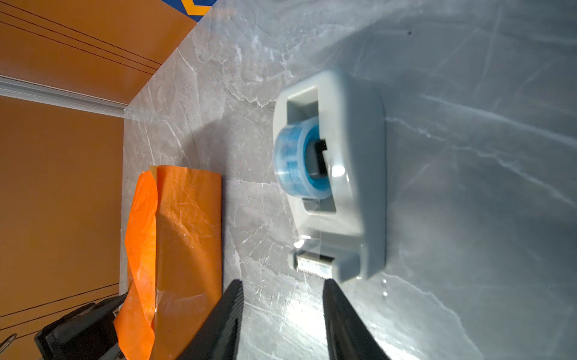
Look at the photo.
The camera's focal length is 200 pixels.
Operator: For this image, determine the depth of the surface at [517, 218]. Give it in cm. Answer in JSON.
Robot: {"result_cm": 9.2}
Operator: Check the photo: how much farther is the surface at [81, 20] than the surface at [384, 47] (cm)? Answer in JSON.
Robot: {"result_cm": 24.2}
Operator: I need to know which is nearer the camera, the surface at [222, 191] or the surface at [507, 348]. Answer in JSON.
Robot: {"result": "surface at [507, 348]"}
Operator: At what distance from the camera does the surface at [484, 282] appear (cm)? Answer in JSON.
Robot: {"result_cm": 9.9}
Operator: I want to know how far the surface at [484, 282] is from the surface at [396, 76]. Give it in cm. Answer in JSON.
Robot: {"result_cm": 11.5}
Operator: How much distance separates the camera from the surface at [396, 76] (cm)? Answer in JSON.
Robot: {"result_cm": 12.8}
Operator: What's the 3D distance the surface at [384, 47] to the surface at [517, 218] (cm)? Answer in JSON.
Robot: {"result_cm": 11.3}
